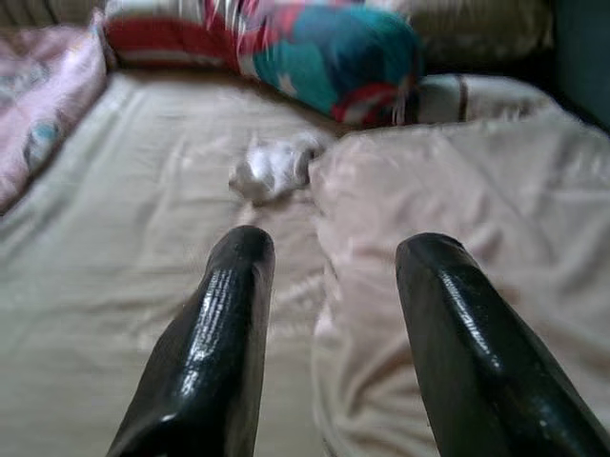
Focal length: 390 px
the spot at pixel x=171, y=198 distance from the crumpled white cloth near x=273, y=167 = 6.9 in
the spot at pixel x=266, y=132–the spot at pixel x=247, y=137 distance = 1.5 in
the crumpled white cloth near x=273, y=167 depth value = 25.4 in
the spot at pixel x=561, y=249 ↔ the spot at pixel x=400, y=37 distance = 17.9 in
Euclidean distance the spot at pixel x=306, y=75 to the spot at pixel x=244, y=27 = 8.6 in
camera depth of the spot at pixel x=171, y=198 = 24.3 in
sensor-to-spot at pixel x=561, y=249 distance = 13.9 in
